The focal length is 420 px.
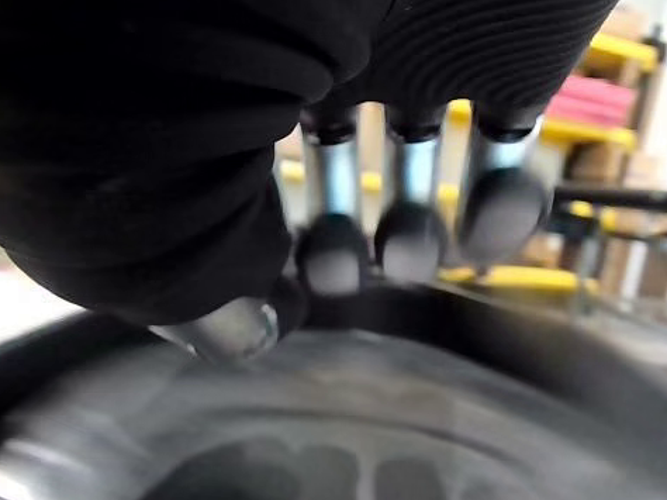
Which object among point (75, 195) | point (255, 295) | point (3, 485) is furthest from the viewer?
point (3, 485)

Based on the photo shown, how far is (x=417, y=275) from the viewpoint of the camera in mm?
116

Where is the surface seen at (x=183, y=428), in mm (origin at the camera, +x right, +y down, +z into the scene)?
(-54, 66, 154)

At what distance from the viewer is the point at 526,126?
93mm

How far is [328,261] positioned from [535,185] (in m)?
0.05

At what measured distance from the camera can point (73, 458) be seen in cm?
13.7

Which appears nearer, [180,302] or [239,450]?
[180,302]

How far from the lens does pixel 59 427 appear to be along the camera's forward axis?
14.3cm

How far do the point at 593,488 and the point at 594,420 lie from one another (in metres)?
0.03

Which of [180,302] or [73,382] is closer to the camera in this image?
[180,302]

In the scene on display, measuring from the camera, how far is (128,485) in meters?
0.13

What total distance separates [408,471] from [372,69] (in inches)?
5.22

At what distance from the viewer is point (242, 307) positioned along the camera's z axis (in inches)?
3.12

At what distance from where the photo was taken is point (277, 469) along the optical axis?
0.14m

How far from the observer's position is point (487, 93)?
8.1 centimetres

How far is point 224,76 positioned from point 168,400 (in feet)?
0.48

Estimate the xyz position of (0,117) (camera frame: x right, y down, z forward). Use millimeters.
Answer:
(-33, -13, 44)
